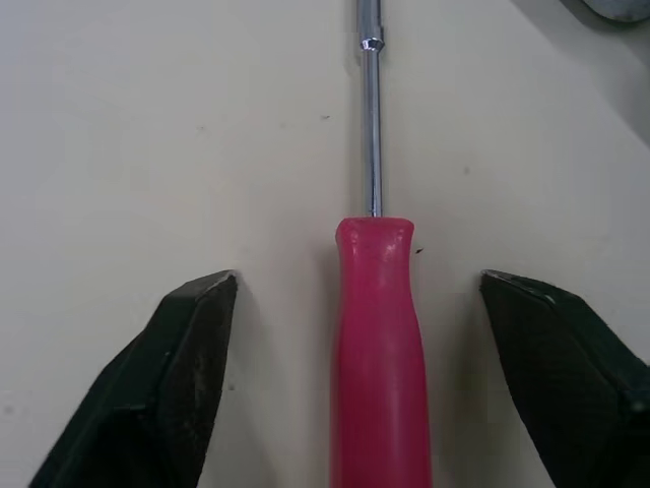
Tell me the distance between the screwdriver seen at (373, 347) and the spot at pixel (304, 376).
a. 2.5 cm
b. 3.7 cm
a
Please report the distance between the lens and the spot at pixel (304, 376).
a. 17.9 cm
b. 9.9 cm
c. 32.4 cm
b
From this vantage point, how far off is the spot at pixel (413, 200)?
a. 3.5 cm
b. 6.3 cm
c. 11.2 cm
c
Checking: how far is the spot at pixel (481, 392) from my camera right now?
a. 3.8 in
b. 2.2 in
a
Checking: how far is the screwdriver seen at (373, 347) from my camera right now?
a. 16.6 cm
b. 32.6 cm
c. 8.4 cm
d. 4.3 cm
c
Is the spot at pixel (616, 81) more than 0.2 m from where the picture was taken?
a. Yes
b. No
b
